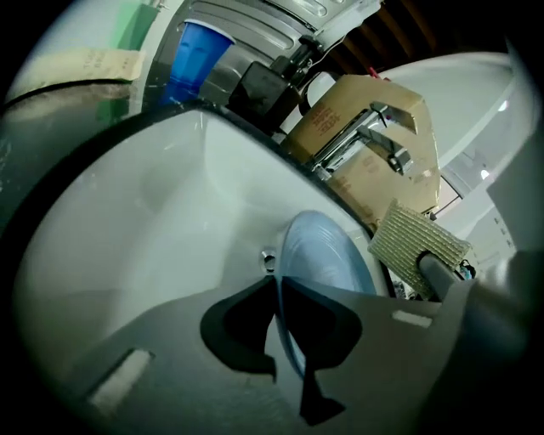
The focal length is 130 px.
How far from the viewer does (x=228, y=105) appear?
137mm

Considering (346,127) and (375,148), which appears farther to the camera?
(346,127)

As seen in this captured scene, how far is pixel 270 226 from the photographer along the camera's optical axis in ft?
0.876

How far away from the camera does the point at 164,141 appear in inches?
3.26

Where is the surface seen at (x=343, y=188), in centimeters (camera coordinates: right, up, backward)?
(20.8, 7.7, -35.1)

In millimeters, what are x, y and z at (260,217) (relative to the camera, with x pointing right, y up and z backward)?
(-26, -6, -248)

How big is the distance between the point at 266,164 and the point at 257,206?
0.257ft

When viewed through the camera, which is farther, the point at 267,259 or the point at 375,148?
the point at 267,259

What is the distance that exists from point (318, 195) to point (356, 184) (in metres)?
0.199

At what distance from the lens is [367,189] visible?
344 millimetres

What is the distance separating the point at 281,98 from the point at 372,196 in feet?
1.322

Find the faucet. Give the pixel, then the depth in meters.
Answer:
(374, 140), 0.140 meters

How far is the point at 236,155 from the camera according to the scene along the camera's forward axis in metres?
0.174

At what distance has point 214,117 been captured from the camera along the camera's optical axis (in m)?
0.134

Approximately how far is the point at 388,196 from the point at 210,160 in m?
0.513

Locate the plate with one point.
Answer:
(327, 264)

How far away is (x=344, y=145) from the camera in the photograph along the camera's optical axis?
0.656ft

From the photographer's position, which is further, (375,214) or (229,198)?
(375,214)

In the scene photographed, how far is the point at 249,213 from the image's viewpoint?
23.6cm
